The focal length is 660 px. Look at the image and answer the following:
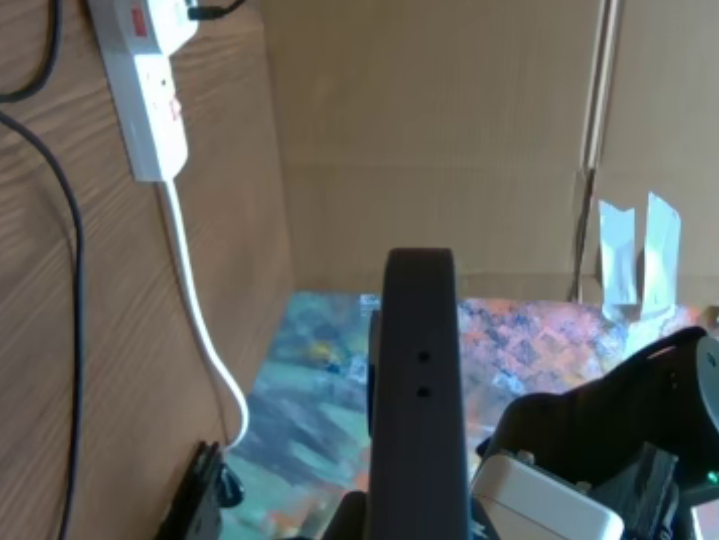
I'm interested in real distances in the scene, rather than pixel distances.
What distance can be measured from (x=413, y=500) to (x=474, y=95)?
0.85 meters

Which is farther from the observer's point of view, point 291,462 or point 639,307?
point 291,462

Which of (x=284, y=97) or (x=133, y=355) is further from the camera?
(x=284, y=97)

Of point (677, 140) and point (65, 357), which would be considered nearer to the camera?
point (65, 357)

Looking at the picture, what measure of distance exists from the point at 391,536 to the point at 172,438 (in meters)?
0.59

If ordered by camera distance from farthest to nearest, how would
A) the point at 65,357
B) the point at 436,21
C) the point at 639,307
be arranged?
1. the point at 639,307
2. the point at 436,21
3. the point at 65,357

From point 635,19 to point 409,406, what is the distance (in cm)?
85.1

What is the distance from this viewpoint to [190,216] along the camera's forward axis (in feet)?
2.13

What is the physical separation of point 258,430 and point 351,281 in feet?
1.25

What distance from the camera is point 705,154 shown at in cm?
85.3

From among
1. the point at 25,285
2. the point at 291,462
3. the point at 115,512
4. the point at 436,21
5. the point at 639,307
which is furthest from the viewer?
the point at 291,462

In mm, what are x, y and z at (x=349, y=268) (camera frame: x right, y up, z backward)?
(-13, 1, -1021)

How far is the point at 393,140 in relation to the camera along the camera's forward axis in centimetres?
91.3

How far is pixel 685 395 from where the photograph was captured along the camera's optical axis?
9.11 inches

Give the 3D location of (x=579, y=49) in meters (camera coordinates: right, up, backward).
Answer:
(0.280, 0.281, -0.818)

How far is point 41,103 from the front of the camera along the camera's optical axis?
425 millimetres

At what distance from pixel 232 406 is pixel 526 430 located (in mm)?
536

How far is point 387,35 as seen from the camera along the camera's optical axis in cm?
84.9

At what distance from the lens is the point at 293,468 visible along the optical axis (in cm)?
126.5

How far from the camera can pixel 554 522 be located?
17.1cm

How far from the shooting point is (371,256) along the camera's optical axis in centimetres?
100.5

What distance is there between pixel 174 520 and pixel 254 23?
0.57 metres

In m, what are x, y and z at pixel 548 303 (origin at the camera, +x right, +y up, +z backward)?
(0.298, -0.052, -1.003)
